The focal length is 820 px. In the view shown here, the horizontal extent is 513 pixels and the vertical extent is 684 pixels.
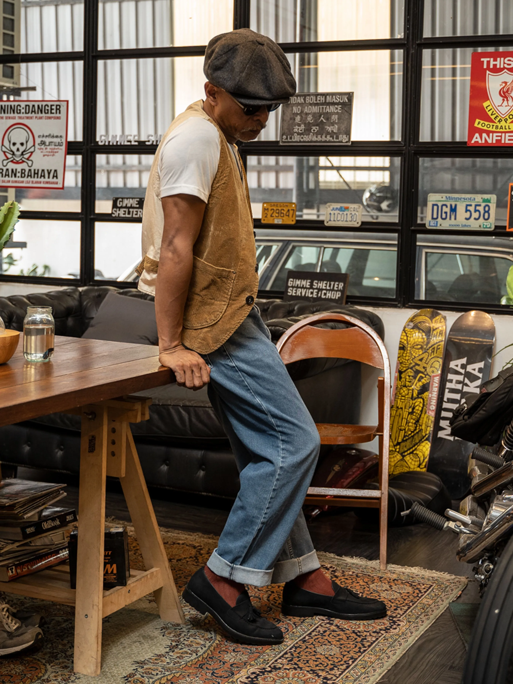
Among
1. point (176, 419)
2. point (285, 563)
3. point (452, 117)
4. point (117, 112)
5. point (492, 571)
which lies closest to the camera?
point (492, 571)

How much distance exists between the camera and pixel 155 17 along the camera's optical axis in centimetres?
482

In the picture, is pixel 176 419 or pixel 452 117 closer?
pixel 176 419

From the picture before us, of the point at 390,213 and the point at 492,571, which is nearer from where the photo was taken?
the point at 492,571

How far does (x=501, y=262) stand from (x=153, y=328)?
1.78 meters

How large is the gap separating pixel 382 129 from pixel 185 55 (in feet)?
4.24

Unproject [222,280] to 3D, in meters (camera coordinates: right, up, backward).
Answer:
(-0.09, 0.16, -2.13)

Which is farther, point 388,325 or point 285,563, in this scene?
point 388,325

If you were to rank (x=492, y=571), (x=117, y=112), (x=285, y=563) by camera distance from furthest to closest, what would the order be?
1. (x=117, y=112)
2. (x=285, y=563)
3. (x=492, y=571)

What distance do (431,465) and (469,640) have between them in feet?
5.72

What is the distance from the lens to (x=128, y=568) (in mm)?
2305

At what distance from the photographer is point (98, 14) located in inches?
194

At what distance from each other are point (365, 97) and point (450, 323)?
1277 millimetres

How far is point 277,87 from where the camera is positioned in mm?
2041

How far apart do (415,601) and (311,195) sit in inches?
97.2

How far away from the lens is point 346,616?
8.07 ft

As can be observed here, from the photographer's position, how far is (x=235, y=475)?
3350 millimetres

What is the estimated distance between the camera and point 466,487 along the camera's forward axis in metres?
3.86

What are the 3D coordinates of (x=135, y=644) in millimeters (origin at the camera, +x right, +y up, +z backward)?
(-339, -847, -2285)

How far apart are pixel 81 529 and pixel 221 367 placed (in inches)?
21.8

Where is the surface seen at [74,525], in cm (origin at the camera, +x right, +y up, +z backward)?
(-57, -57, -254)

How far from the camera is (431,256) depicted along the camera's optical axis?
13.9 feet

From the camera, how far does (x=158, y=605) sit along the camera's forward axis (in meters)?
2.45
